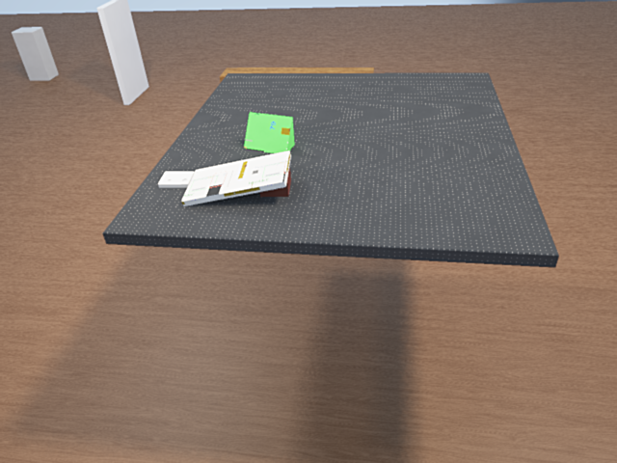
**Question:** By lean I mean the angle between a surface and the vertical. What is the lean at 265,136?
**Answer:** 35°

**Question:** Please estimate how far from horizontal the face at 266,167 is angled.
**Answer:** 11°

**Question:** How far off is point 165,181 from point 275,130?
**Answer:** 28.5 cm

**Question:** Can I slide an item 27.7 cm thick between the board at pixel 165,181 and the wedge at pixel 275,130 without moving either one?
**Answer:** No

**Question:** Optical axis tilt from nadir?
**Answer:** 54°

